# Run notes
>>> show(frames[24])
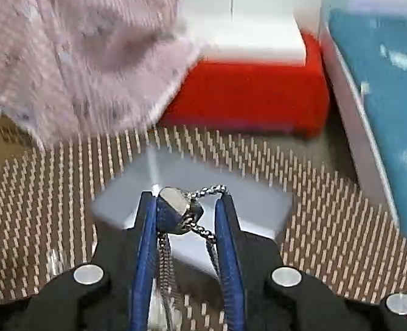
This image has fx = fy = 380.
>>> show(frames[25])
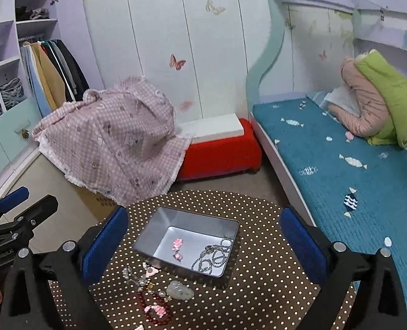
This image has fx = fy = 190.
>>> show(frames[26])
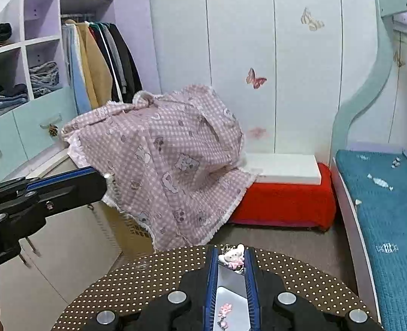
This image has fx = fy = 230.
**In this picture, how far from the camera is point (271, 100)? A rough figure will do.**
53in

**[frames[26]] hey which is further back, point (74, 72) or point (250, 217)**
point (250, 217)

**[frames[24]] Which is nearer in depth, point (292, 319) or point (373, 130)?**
point (292, 319)

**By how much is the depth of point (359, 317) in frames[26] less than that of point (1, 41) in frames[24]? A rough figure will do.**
29in

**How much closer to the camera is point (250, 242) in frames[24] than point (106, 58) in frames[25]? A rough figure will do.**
41in

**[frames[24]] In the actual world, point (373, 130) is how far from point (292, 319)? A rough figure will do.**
38in

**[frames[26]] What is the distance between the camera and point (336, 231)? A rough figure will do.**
50in

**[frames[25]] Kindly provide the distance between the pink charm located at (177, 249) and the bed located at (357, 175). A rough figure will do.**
34in

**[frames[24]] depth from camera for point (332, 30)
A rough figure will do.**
52in

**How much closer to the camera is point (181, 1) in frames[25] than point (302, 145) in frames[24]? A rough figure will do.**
21in

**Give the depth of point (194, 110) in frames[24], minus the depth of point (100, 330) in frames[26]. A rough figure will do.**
52in

